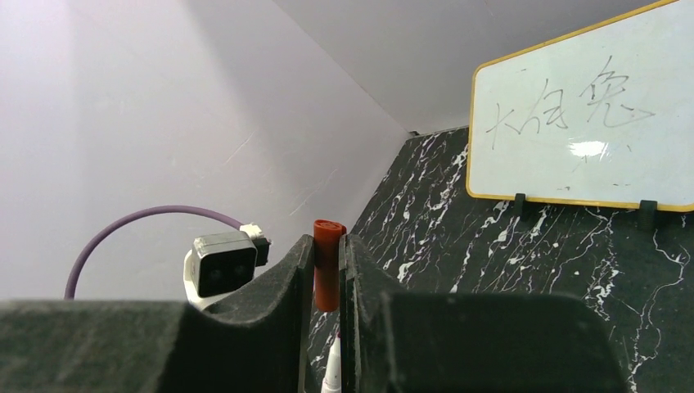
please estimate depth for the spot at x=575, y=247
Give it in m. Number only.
0.418
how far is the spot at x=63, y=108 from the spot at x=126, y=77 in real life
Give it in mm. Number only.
121
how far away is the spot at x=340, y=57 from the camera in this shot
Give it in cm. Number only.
85.7
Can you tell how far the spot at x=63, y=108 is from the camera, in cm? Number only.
63.7
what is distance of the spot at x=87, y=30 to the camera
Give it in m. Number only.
0.650
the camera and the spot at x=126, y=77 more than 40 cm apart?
Yes.
